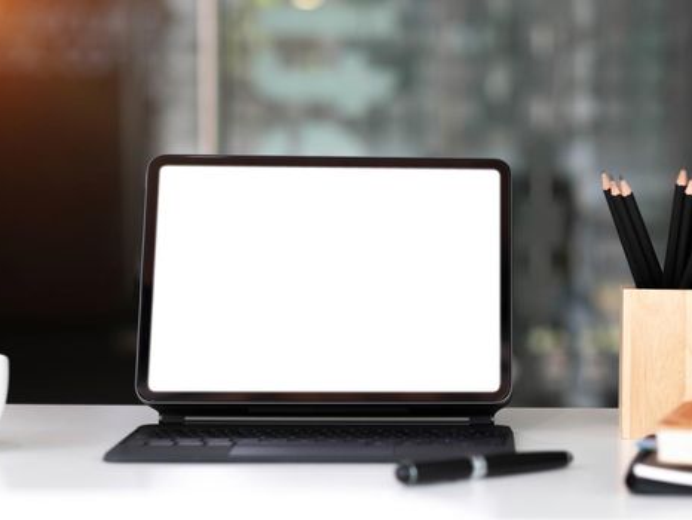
> Camera-to-black keyboard range?
A) 0.8 m
B) 2.2 m
C) 1.3 m
D) 0.5 m
C
> Camera-to-black pen range?
A) 1.2 m
B) 0.8 m
C) 0.5 m
A
> Camera-to-black pencil at 674,229 range?
A) 1.4 m
B) 0.7 m
C) 2.8 m
D) 0.3 m
A
> Camera-to-wooden pencil holder range?
A) 0.9 m
B) 1.4 m
B
> Camera-to-tablet range?
A) 0.4 m
B) 0.2 m
C) 1.4 m
D) 0.7 m
C
> Camera-to-surface at 643,156 range?
A) 1.8 m
B) 2.9 m
A
